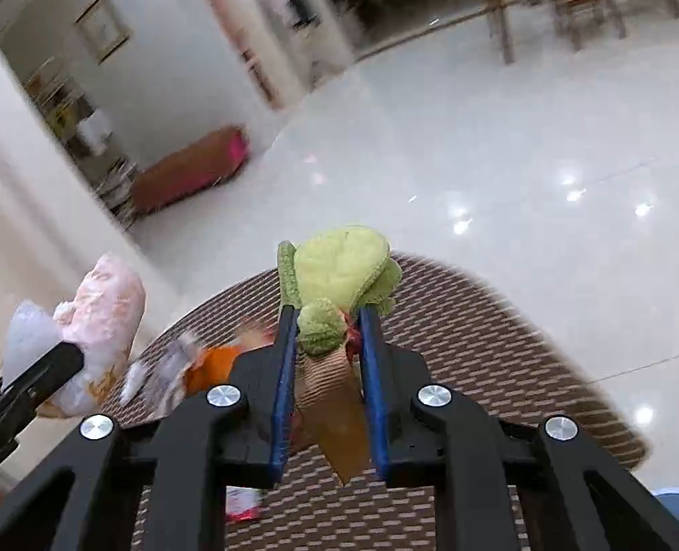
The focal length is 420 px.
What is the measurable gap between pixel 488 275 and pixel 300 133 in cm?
251.0

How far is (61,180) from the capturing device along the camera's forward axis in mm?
1589

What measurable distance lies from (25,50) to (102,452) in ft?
16.114

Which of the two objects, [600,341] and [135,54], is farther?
[135,54]

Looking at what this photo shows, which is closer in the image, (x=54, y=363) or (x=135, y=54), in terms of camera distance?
(x=54, y=363)

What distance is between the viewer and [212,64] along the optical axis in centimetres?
309.4

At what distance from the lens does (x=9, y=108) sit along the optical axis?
51.91 inches

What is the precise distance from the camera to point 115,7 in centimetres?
272.9

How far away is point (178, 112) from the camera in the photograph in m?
3.389

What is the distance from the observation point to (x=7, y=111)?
4.309ft

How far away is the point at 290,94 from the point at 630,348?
4.229 metres

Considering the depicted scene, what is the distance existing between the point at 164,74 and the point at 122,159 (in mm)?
1092

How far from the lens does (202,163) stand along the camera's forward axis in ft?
10.749

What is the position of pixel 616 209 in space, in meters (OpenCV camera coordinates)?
(1.000, -0.204, 1.249)

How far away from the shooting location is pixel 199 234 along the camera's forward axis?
2.824 metres

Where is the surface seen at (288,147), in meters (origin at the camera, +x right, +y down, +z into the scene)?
(-0.415, -1.029, 3.245)

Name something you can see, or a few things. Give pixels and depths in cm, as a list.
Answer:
- brown strip (334,405): 10.8 cm

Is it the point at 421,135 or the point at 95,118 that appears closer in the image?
the point at 421,135
